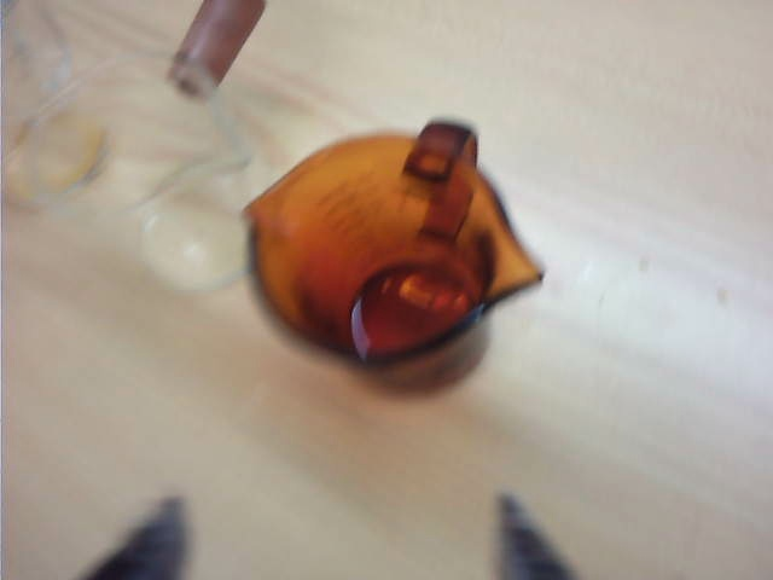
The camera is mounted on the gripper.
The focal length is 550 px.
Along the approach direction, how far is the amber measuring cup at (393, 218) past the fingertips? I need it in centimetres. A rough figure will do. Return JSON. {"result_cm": 7}
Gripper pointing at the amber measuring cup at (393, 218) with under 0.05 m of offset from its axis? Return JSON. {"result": true}
